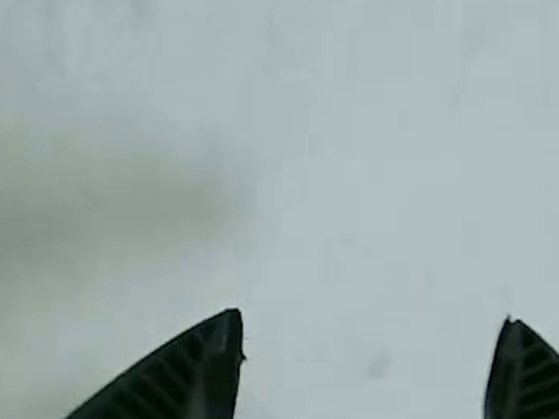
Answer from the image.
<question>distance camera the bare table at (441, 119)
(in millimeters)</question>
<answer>Close to 187 mm.</answer>
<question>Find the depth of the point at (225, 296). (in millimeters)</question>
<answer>Maybe 173 mm.</answer>
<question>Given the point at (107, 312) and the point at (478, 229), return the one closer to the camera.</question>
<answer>the point at (107, 312)</answer>
